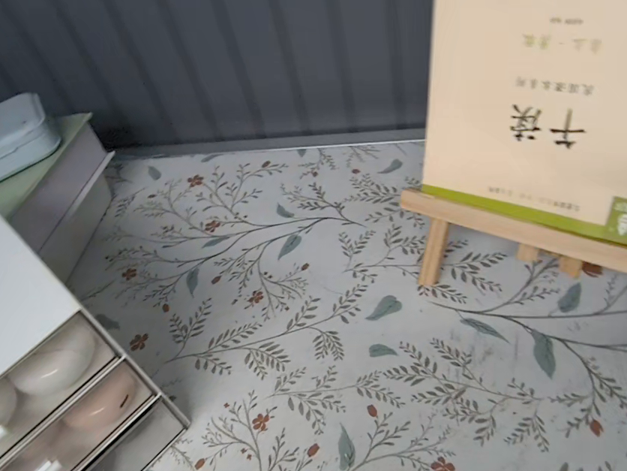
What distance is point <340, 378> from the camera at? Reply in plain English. Point <340, 378> sits 38.5 cm from the camera.
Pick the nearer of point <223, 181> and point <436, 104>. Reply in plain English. Comparing point <223, 181> and point <436, 104>, the smaller distance from the camera belongs to point <436, 104>.
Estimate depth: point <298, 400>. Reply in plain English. The camera sees point <298, 400> at a depth of 38.0 cm.
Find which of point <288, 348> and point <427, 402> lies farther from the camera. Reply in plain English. Out of point <288, 348> and point <427, 402>, the one further from the camera is point <288, 348>.
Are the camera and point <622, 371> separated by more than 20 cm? Yes
